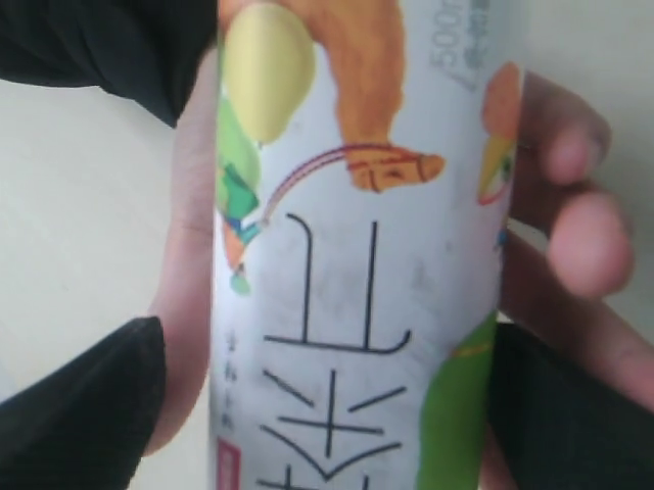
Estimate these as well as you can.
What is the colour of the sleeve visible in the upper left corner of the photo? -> Black
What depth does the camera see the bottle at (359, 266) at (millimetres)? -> Roughly 84 mm.
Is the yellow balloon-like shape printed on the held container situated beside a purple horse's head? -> No, the animal figure printed beside the yellow shape is orange-brown.
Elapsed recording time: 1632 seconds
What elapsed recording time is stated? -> The stated elapsed recording time is 1632 seconds.
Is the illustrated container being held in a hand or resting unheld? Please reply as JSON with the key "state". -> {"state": "held in a hand"}
